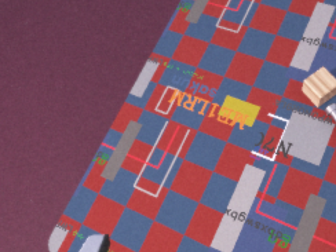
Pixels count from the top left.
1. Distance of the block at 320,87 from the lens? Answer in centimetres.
32.9
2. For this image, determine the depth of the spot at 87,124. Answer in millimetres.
1144
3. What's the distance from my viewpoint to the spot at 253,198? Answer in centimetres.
33.4
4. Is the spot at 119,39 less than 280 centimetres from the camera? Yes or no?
Yes.
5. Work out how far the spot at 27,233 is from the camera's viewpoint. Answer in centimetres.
107.1
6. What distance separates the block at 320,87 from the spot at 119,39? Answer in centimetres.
97.7
